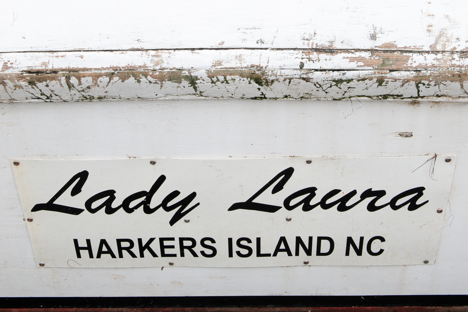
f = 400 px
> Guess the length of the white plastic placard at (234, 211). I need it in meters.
Around 0.910 m long.
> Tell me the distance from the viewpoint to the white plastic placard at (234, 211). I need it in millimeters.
Estimated at 865 mm.
